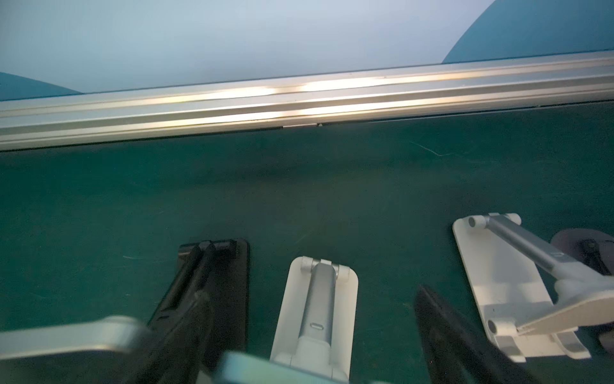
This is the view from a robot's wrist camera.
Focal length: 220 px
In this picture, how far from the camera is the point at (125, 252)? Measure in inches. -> 8.9in.
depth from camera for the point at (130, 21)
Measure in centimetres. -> 17.8cm.
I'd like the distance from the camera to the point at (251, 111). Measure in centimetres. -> 20.7cm.
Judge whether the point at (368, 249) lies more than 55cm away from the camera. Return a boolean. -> False
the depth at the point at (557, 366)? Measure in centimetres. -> 18.0cm.
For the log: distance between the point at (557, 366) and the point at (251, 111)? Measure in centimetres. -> 33.5cm.
